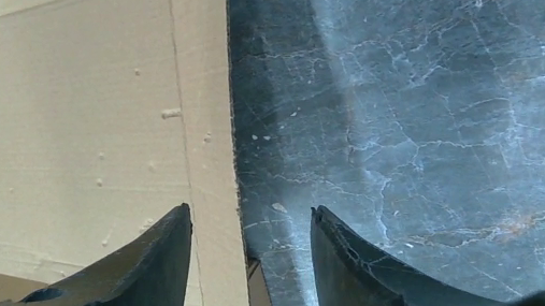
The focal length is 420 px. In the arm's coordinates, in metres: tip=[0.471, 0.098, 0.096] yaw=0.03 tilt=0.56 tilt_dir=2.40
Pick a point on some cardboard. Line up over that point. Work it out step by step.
Cardboard: at (69, 88)
Going straight down, the gripper lands at: (316, 130)
Error right in the picture: about -0.145 m
Error up in the picture: about 0.009 m
Picture right, in the arm's axes = (cos(yaw), sin(yaw)) = (cos(0.03), sin(0.03)) = (1.000, 0.030)
Picture up, in the arm's axes = (-sin(yaw), cos(yaw)) = (-0.030, 1.000)
Move = error right * picture right + error up * picture up = -0.145 * (1.000, 0.030) + 0.009 * (-0.030, 1.000) = (-0.145, 0.005) m
New position = tip + move = (0.471, 0.098) + (-0.145, 0.005) = (0.326, 0.103) m
Length of the move = sqrt((-0.145)^2 + 0.005^2) = 0.145 m
Lined up before moving (within 0.02 m)? 0.145 >= 0.02, so no
